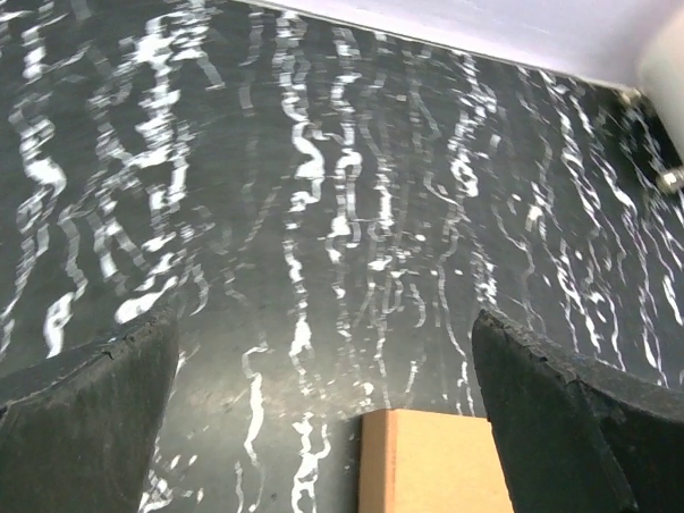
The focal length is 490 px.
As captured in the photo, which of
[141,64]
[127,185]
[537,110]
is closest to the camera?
[127,185]

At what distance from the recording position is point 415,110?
0.531m

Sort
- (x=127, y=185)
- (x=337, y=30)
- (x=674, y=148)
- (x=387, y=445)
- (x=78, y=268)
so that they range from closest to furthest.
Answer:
(x=387, y=445), (x=78, y=268), (x=127, y=185), (x=337, y=30), (x=674, y=148)

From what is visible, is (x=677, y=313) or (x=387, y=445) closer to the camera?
(x=387, y=445)

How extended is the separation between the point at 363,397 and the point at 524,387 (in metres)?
0.296

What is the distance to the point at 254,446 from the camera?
0.352 m

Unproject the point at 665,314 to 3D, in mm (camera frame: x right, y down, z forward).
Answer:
(352, 64, 537)

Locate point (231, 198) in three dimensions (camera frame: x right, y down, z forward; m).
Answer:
(-0.095, -0.050, 0.421)

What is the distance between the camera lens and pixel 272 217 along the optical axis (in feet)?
1.400

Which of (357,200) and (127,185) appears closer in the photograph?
(127,185)

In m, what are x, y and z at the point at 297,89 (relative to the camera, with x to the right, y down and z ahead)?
(-0.044, -0.167, 0.490)

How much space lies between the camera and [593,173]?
1.928ft

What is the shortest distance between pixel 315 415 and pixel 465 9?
1.571 ft

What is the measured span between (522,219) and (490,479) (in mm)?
277

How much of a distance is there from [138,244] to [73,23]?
0.226 meters

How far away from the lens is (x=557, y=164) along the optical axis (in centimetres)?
57.3

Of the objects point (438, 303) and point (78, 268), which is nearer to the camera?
point (78, 268)

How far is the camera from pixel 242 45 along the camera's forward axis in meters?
0.489

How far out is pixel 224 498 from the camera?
1.091 feet

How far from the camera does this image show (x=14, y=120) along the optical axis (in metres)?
0.384

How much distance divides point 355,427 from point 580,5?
0.534 m

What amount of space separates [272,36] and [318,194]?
0.186 metres

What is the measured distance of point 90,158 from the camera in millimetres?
393
